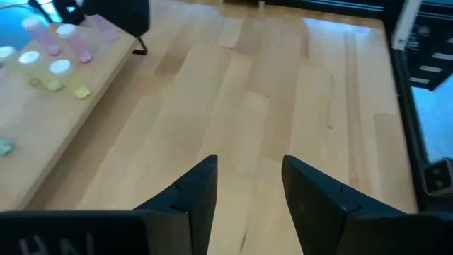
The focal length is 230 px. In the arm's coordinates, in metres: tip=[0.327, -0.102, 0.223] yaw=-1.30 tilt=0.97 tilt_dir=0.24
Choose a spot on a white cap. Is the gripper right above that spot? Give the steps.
White cap: pixel (60, 66)
Where the gripper would land: (228, 247)
Gap right in the picture ~ -0.240 m
Gap up in the picture ~ 0.207 m
Picture right, in the arm's axes = (cos(yaw), sin(yaw)) = (cos(-1.30), sin(-1.30)) = (0.267, -0.964)
Picture up, in the arm's axes = (-sin(yaw), cos(yaw)) = (0.964, 0.267)
Move = gap right * picture right + gap up * picture up = -0.240 * (0.267, -0.964) + 0.207 * (0.964, 0.267) = (0.135, 0.287) m
Target = tip + move = (0.327, -0.102) + (0.135, 0.287) = (0.462, 0.185) m
Distance to move = sqrt(0.135**2 + 0.287**2) = 0.317 m
Lined up (within 0.02 m)? 0.317 >= 0.02, so no
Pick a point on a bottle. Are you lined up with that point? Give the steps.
Bottle: pixel (66, 31)
Where the gripper would land: (228, 247)
Gap right in the picture ~ -0.262 m
Gap up in the picture ~ 0.286 m
Picture right, in the arm's axes = (cos(yaw), sin(yaw)) = (cos(-1.30), sin(-1.30)) = (0.267, -0.964)
Picture up, in the arm's axes = (-sin(yaw), cos(yaw)) = (0.964, 0.267)
Move = gap right * picture right + gap up * picture up = -0.262 * (0.267, -0.964) + 0.286 * (0.964, 0.267) = (0.206, 0.329) m
Target = tip + move = (0.327, -0.102) + (0.206, 0.329) = (0.533, 0.227) m
Distance to move = sqrt(0.206**2 + 0.329**2) = 0.388 m
Lined up (within 0.02 m)? 0.388 >= 0.02, so no
